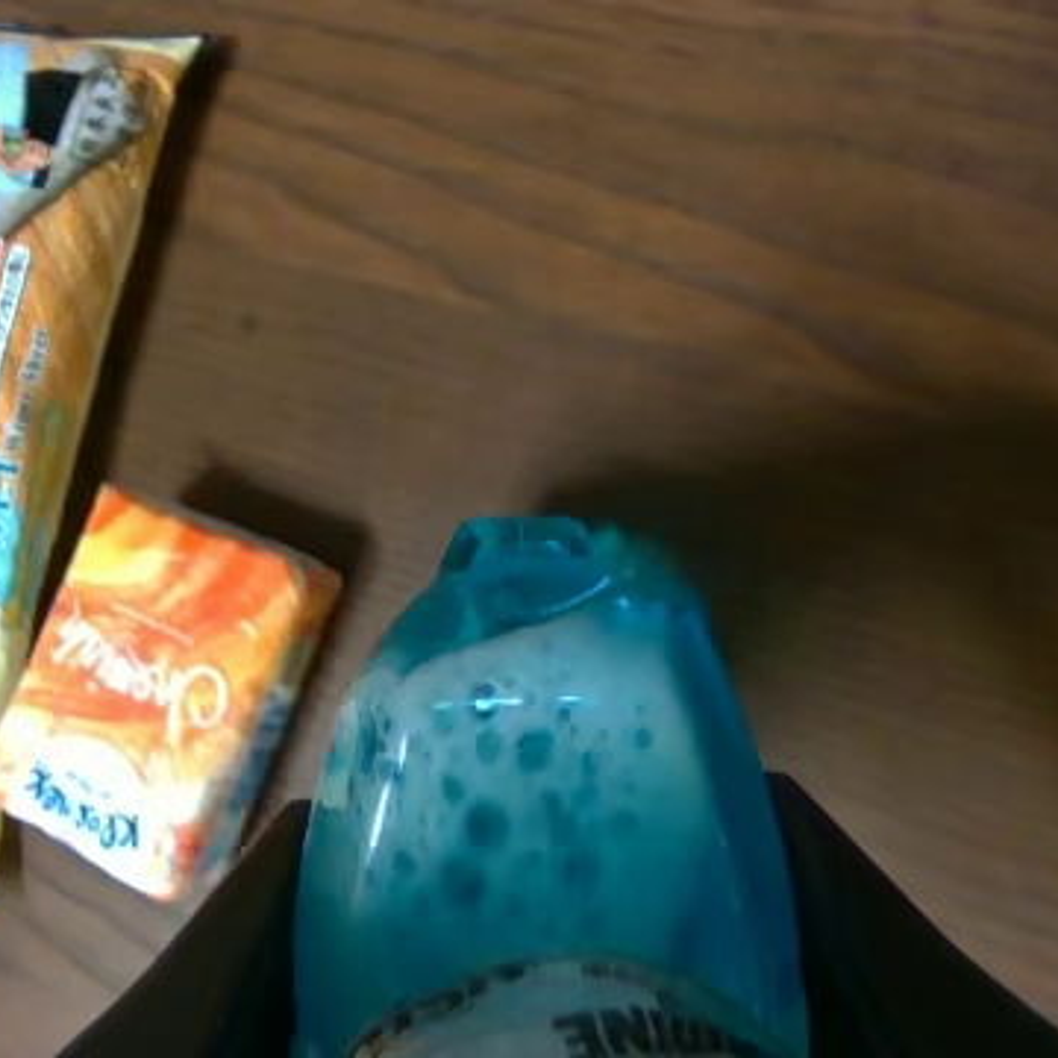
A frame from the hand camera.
<question>quick one: x, y, z of the small orange tissue pack from the camera in centimeters? axes x right, y down, z forward.</question>
<answer>[-7.2, 3.4, 19.1]</answer>
<question>Determine the 3D coordinates of the bottle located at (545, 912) in the camera frame, defined as x right, y down, z forward, and express them in centimeters.</question>
<answer>[0.2, 2.8, 7.0]</answer>
